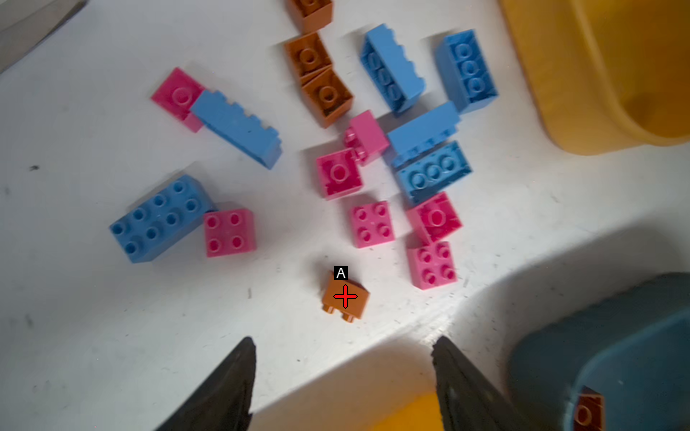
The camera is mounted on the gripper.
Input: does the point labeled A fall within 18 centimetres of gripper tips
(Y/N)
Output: Y
